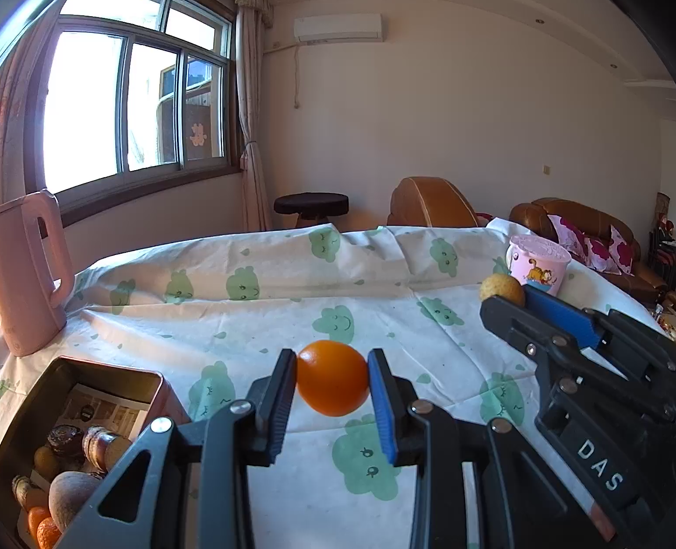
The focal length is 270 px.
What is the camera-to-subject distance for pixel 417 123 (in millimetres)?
2049

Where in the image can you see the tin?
(98, 383)

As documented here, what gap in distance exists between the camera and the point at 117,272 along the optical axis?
0.993 feet

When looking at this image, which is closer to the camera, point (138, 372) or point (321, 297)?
point (138, 372)

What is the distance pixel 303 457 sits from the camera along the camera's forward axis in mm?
144

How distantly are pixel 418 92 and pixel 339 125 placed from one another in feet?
2.626

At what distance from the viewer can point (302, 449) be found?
150mm

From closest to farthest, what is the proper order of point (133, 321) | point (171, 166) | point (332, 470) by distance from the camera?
point (332, 470) < point (133, 321) < point (171, 166)

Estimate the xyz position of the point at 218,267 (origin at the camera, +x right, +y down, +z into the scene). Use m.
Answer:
(-0.159, -0.011, 0.331)

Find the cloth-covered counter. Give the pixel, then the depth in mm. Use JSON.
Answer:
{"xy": [261, 305], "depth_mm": 312}

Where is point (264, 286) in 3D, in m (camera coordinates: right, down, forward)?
(-0.093, 0.015, 0.330)

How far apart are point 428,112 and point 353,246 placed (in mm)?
2307

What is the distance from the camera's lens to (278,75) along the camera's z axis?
1.984 metres

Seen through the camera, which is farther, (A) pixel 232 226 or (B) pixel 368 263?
(A) pixel 232 226

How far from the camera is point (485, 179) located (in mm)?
2146

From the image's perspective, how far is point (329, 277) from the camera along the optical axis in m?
0.343

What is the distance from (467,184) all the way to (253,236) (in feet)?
7.868

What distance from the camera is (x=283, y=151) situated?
2293 mm

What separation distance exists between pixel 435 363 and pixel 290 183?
2.443 meters
